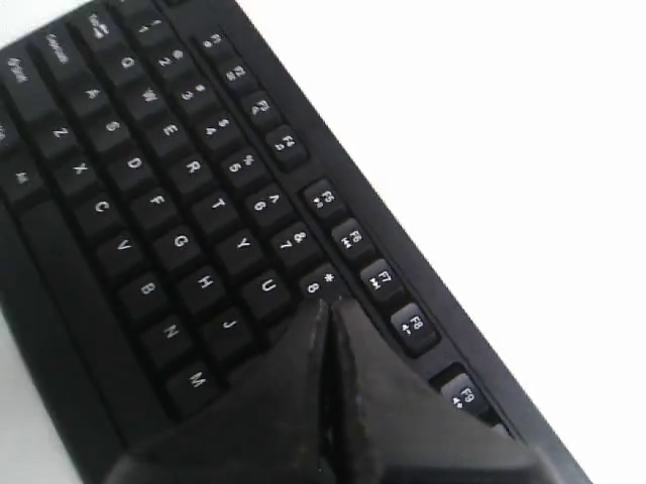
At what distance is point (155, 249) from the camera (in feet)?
0.627

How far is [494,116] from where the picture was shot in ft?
0.730

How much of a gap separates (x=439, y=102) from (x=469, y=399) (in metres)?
0.129

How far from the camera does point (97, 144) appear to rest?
0.205 metres

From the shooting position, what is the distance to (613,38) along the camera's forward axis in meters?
0.227

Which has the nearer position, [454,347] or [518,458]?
[518,458]

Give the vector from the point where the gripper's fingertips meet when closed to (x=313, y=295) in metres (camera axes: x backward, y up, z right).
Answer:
(-0.064, 0.006, -0.005)

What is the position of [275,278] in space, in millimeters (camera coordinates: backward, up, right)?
(-186, -21, -18)

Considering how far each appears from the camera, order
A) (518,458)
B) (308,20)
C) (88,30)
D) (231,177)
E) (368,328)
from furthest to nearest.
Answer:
(308,20)
(88,30)
(231,177)
(368,328)
(518,458)

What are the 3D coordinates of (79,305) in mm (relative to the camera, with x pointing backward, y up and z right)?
(-187, -31, -91)

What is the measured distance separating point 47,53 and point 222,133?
0.088 metres

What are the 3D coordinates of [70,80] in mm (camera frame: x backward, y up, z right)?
(-214, 61, -107)

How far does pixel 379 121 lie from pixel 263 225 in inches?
3.01

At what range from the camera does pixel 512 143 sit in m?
0.217

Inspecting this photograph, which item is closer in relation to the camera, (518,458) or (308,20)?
(518,458)

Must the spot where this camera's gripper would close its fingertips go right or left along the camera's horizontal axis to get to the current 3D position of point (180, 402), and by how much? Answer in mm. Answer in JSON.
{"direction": "left", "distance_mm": 51}

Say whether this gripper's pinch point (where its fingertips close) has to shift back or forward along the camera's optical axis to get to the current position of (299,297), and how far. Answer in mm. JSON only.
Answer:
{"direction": "forward", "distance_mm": 66}

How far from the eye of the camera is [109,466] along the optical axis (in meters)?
0.173

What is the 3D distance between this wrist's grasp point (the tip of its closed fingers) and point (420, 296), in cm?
7.4

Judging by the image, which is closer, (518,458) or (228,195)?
(518,458)

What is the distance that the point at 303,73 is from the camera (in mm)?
236

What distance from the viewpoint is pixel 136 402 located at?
176 mm

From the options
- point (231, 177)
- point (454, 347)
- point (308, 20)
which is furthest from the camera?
point (308, 20)

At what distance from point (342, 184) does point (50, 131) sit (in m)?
0.123

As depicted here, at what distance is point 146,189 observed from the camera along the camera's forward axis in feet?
0.659

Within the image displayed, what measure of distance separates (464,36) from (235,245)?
5.80 inches

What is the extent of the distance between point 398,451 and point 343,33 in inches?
8.69
